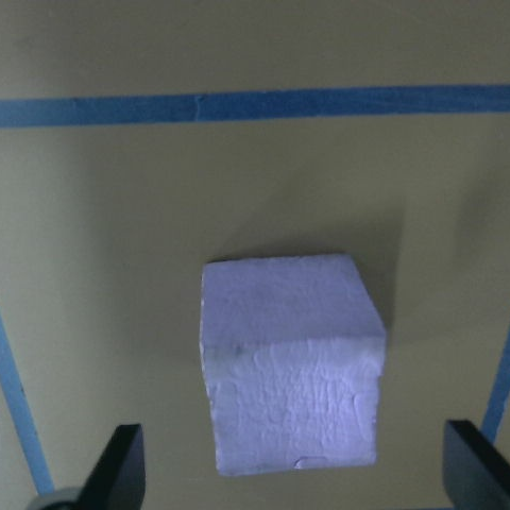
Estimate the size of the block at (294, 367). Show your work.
Actual span ≈ 7.9 cm
Opposite edges: (286, 257), (303, 468)
Span in pixels = √((303 - 286)² + (468 - 257)²) = 212 px
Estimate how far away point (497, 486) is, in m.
0.112
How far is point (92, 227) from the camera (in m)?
0.197
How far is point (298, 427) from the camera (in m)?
0.167
